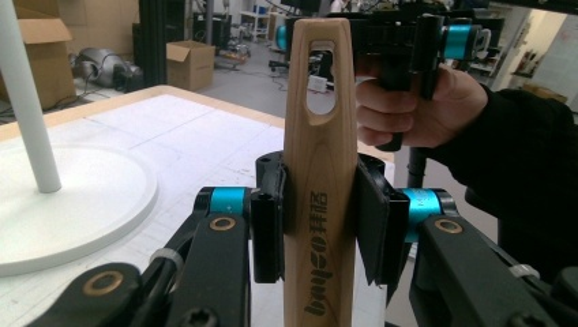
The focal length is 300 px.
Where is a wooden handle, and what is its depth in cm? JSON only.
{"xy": [319, 153], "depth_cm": 7.6}
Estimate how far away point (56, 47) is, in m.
1.785
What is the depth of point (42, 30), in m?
1.667
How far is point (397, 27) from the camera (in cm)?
18.4
